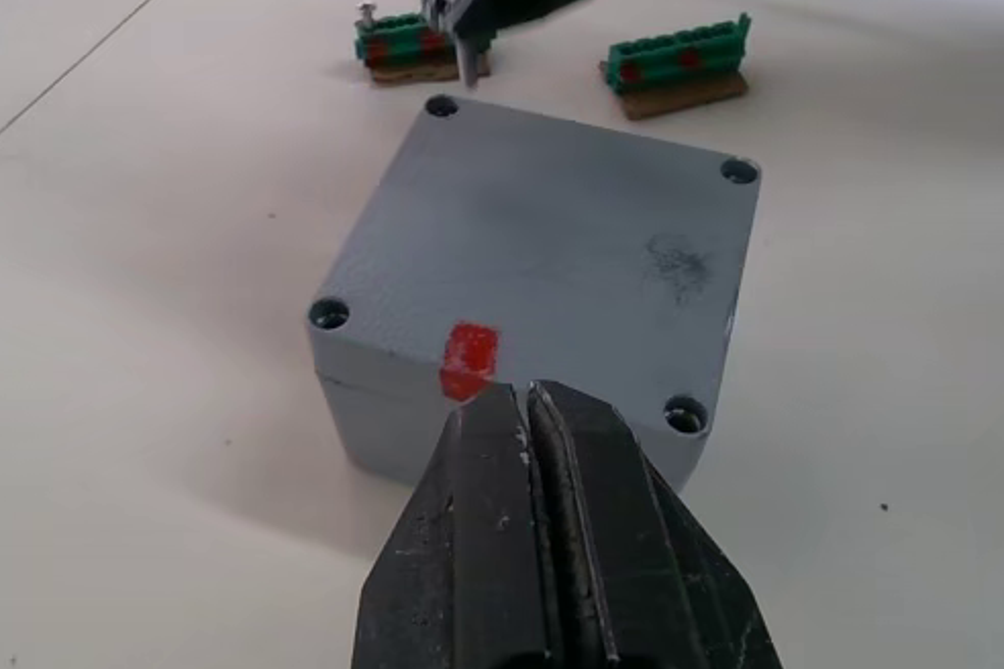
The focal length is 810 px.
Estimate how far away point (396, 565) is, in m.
0.070
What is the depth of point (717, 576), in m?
0.066
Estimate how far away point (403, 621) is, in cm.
6.4
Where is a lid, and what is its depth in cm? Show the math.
Location: (547, 245)
Opposite edges: (353, 232), (733, 309)
Size in the image = sqrt((733 - 353)^2 + (309 - 232)^2) = 388 px
True size: about 7.7 cm
Depth = focal length * true size / size in the image = 810 * 7.7 / 388 = 16.1 cm
